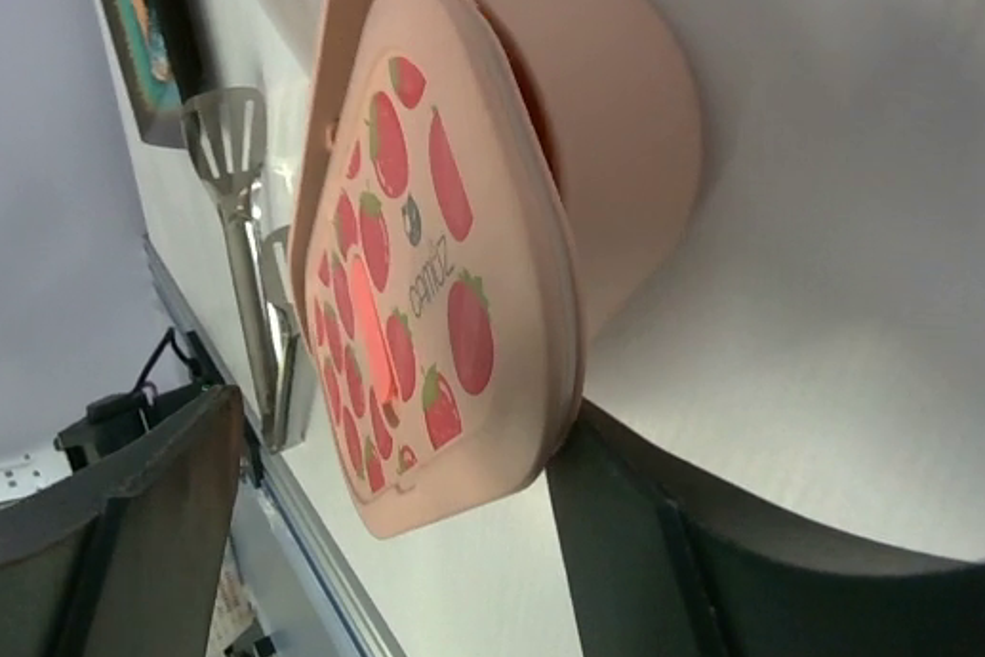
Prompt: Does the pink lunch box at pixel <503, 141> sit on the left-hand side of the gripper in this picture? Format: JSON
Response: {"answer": false}

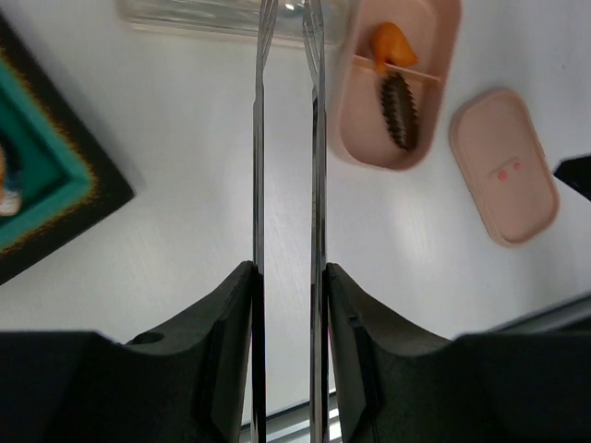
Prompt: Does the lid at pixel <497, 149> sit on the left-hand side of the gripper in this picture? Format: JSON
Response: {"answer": false}

